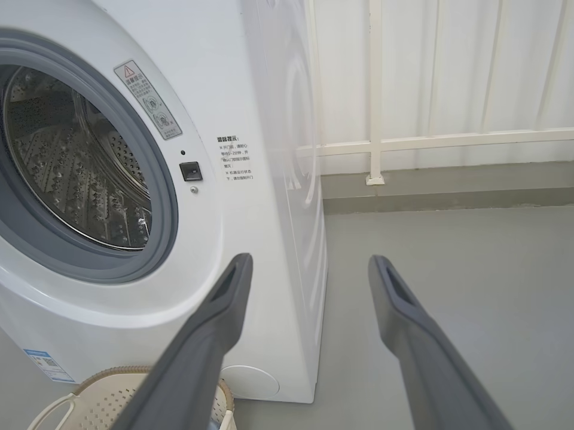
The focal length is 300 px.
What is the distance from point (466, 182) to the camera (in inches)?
40.39

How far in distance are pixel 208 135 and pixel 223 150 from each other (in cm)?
1.9

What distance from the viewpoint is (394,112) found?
100.9 cm

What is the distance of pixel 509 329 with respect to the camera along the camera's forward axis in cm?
57.7

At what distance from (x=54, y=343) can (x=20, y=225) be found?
0.239 metres

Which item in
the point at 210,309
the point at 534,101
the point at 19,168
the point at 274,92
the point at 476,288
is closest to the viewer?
the point at 210,309

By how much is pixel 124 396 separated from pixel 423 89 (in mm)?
1123

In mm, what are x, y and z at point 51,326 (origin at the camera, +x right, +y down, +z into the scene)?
(-400, 191, 504)

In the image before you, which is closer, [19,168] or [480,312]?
[19,168]

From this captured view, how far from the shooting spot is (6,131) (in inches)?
16.77

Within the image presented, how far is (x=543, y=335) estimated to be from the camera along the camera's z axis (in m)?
0.549

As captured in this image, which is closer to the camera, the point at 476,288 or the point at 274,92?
the point at 274,92

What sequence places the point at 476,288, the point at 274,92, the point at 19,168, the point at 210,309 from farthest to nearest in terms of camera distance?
the point at 476,288
the point at 19,168
the point at 274,92
the point at 210,309

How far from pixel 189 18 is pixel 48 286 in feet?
1.541

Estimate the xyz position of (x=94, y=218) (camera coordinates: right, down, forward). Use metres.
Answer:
(-0.401, 0.009, 0.626)

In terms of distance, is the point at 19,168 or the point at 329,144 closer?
the point at 19,168

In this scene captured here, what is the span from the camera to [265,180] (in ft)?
0.962

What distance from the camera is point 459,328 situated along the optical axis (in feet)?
1.975

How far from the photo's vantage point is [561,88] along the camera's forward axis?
865mm

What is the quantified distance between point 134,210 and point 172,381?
0.721m

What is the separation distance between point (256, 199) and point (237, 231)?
0.049 metres

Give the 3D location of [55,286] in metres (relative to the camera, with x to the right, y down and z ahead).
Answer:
(-0.365, 0.114, 0.469)

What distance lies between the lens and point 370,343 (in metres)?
0.604
